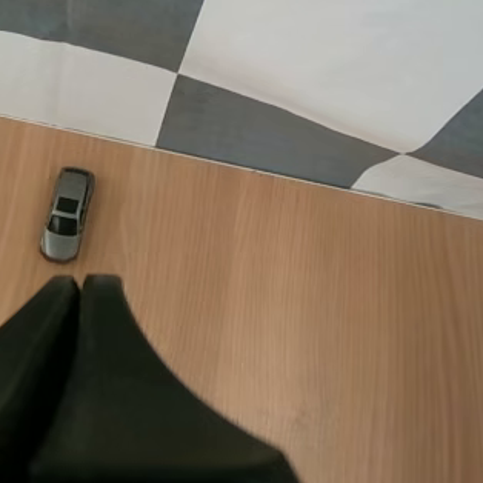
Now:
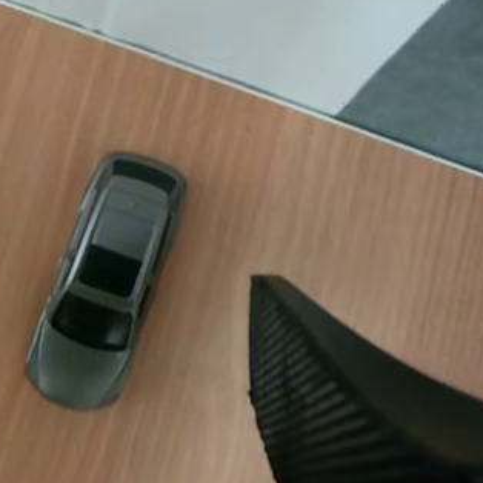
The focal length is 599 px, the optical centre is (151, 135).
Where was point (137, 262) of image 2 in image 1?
[77, 201]
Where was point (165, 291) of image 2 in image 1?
[92, 222]
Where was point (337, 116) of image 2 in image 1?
[155, 146]
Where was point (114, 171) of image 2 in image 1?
[65, 172]
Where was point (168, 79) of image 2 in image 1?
[84, 140]
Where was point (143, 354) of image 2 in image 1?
[86, 244]
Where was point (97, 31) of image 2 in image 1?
[54, 125]
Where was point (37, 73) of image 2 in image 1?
[31, 144]
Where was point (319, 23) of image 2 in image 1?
[133, 109]
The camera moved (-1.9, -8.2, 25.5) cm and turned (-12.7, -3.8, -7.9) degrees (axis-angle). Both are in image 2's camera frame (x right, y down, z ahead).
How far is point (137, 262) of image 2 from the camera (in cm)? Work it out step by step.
Same point in image 1: (77, 201)
Lens distortion: small
With the camera's turn undone = (77, 201) rotated by (12.7, 3.8, 7.9) degrees = (118, 60)
Disparity in y = 60 − 262 = -202 px
Pixels from centre = 60 − 135 = -75 px
Depth = (focal length × move down − pixels from centre × move ahead) ÷ disparity = (599 × (-8.2) − (-75) × 25.5) ÷ (-202) = (-4911.8 − (-1912.5)) ÷ (-202) = -2999.3 ÷ (-202) = 14.8 cm
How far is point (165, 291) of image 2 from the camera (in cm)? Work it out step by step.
Same point in image 1: (92, 222)
Lens distortion: small
With the camera's turn undone = (92, 222) rotated by (12.7, 3.8, 7.9) degrees = (130, 83)
Disparity in y = 83 − 291 = -208 px
Pixels from centre = 83 − 135 = -52 px
Depth = (focal length × move down − pixels from centre × move ahead) ÷ disparity = (599 × (-8.2) − (-52) × 25.5) ÷ (-208) = (-4911.8 − (-1326)) ÷ (-208) = -3585.8 ÷ (-208) = 17.2 cm
